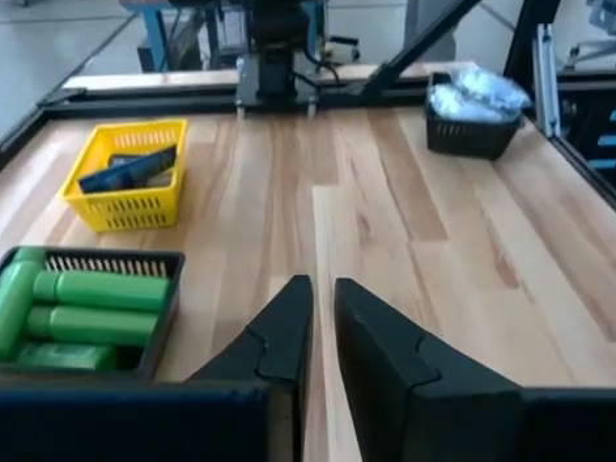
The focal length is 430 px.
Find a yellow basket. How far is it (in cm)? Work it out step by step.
Pixel: (131, 208)
Endpoints: (66, 180), (183, 171)
Size in pixels = √((183 − 66)² + (180 − 171)²) = 117 px
Real size ≈ 12.2 cm
Distance = focal length × real size / size in pixels = 430 × 12.2 / 117 = 44.8 cm
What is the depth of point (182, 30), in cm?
197.2
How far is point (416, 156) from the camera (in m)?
0.542
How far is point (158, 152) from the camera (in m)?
0.436
